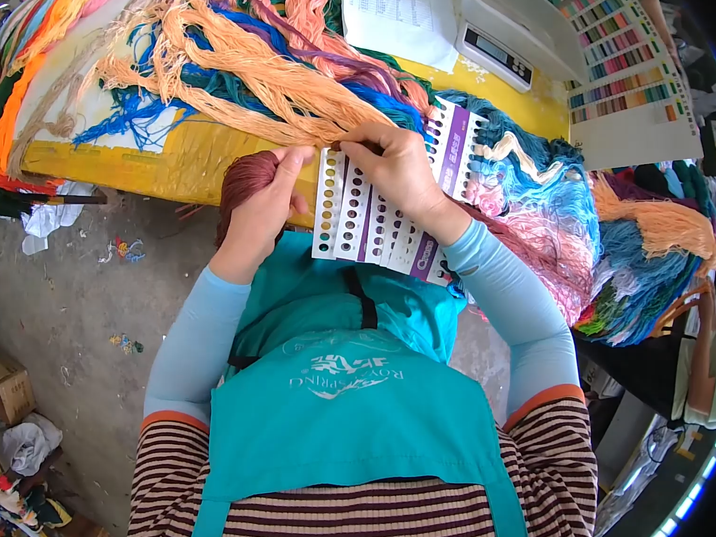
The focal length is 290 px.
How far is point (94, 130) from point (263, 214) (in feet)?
1.122

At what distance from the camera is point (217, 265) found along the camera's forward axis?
0.852 feet

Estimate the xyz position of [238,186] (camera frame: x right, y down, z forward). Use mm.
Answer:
(-115, -80, 258)

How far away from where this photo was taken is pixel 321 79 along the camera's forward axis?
0.977ft

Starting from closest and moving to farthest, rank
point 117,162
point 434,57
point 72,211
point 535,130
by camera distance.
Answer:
point 117,162
point 434,57
point 535,130
point 72,211

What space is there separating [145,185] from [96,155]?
0.119m

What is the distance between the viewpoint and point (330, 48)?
1.031 ft

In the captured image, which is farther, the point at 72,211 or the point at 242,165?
the point at 72,211

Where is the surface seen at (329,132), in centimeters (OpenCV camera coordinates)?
(-3.1, -16.6, 32.9)

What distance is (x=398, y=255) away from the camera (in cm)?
36.4

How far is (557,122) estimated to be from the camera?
42.1 cm

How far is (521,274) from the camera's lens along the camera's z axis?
288 mm

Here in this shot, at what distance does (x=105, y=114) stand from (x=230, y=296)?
35.7 cm

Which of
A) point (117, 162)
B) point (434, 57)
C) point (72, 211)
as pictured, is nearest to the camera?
point (117, 162)

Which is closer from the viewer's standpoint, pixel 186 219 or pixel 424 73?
pixel 424 73

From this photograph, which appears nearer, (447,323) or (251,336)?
(251,336)

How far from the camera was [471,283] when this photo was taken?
32.1cm

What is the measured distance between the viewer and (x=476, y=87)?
0.381 m

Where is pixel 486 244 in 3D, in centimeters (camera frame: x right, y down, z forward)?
(14.1, -2.5, 29.3)

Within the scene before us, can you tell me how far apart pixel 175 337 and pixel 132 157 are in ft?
0.847

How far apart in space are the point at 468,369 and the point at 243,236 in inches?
48.69

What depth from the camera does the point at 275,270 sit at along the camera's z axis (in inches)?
19.41

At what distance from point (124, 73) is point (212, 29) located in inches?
5.92
